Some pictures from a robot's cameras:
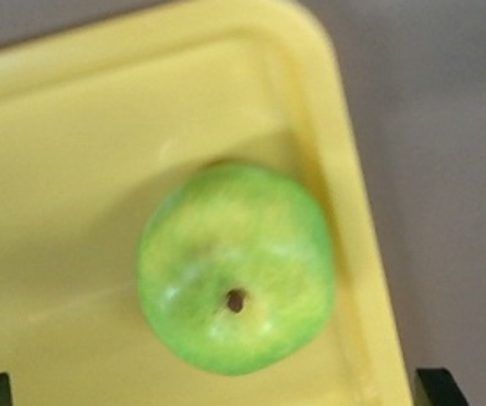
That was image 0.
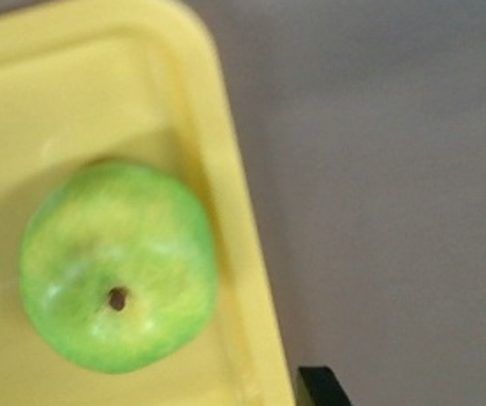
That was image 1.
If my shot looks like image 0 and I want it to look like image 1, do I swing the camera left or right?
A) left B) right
B
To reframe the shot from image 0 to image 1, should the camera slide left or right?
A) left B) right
B
